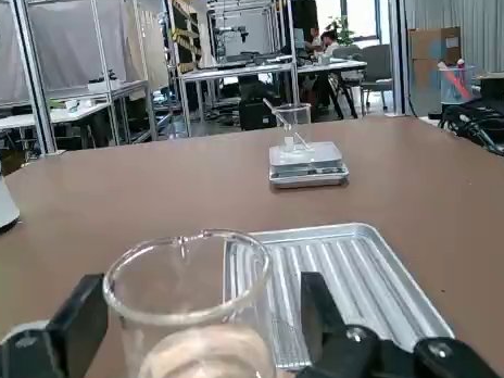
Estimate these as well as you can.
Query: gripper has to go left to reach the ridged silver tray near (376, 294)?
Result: No
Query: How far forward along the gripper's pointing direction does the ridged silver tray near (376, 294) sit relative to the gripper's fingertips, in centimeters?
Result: 25.4
